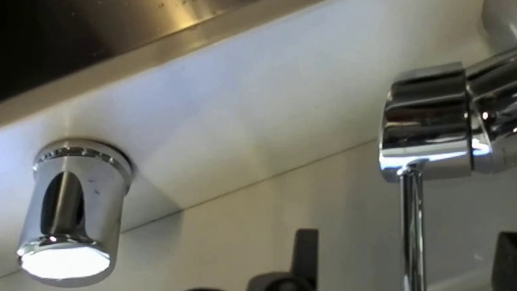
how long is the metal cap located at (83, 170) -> 72mm
